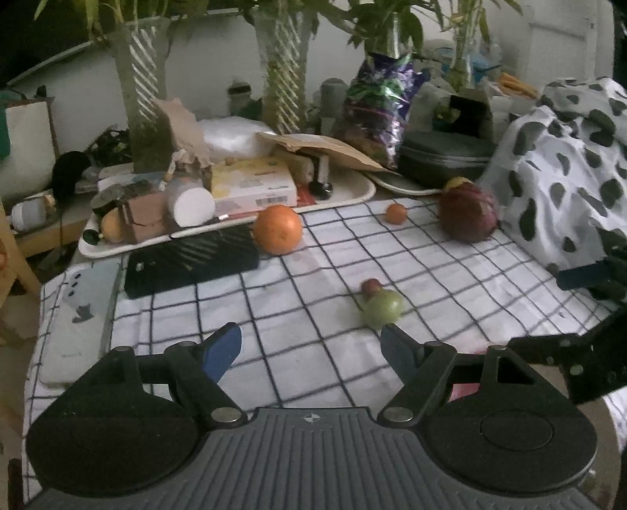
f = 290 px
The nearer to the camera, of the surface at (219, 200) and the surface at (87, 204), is the surface at (219, 200).
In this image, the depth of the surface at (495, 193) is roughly 34.3 centimetres.
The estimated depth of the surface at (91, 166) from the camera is 50.0 centimetres.
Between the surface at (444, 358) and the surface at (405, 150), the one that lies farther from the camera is the surface at (405, 150).
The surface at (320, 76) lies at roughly 77.8 centimetres from the camera.
